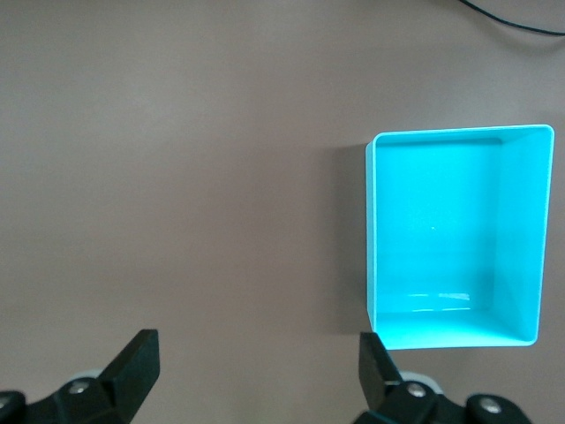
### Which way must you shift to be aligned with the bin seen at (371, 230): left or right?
right

